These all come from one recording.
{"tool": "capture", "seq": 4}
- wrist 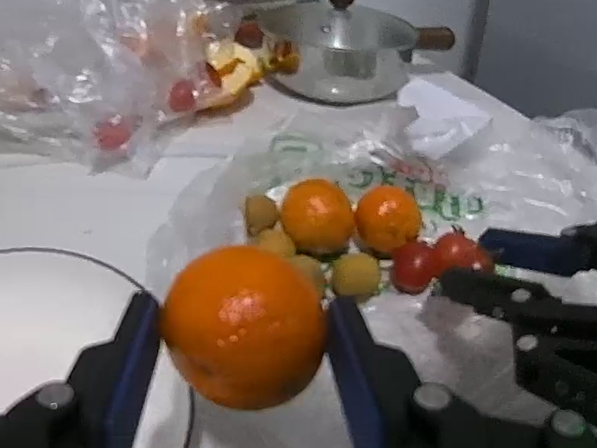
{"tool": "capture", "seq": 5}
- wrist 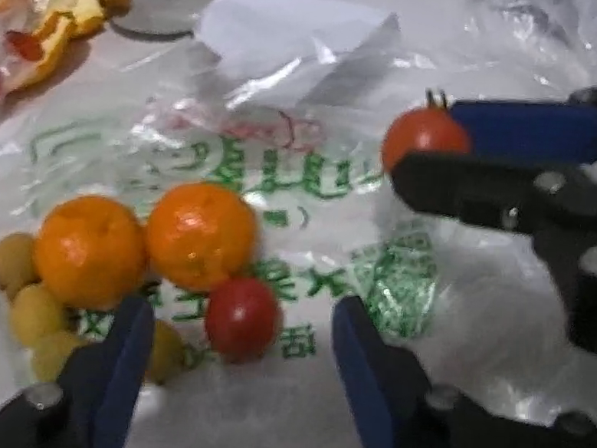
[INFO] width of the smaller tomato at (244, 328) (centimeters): 2.6
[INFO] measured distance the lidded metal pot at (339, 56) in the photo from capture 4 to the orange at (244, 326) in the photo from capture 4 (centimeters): 35.7
